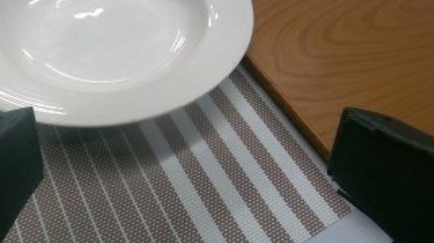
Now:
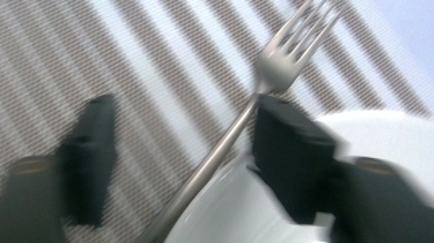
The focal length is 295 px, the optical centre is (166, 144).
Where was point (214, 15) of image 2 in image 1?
out of view
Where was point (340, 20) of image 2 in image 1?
out of view
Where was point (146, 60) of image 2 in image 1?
out of view
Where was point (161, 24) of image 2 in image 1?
out of view
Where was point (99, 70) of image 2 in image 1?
out of view
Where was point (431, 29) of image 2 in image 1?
out of view
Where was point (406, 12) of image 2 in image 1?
out of view
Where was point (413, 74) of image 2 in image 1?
out of view
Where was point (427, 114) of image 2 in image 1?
out of view
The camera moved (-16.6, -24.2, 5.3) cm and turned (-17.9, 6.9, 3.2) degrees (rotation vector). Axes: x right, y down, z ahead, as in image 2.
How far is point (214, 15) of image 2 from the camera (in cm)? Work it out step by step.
In image 1: out of view, so can't triangulate
Depth ≈ 16.1 cm
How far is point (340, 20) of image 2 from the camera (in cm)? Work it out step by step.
In image 1: out of view, so can't triangulate
Depth ≈ 17.1 cm
